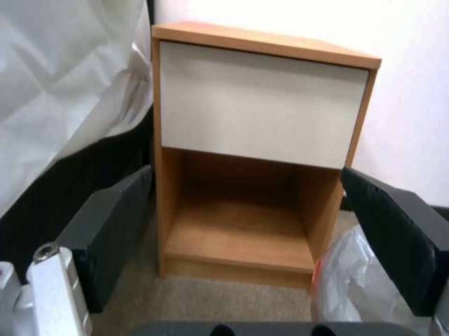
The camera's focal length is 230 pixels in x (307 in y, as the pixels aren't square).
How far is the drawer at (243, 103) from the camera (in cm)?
41.2
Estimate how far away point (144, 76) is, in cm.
49.3
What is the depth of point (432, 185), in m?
0.811
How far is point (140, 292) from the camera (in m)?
0.536
